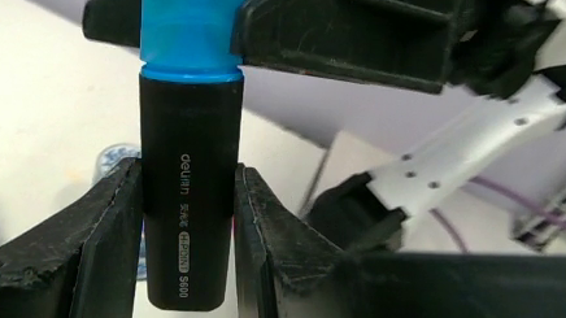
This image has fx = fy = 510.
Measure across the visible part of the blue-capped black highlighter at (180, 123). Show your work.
Physical size ≈ 2.6 cm
Edge pixels: (141, 122), (239, 126)
Apparent size = √((239 - 141)² + (126 - 122)²) = 98 px
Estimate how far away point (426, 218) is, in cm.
69.0
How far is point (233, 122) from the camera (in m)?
0.131
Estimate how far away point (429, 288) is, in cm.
3.3
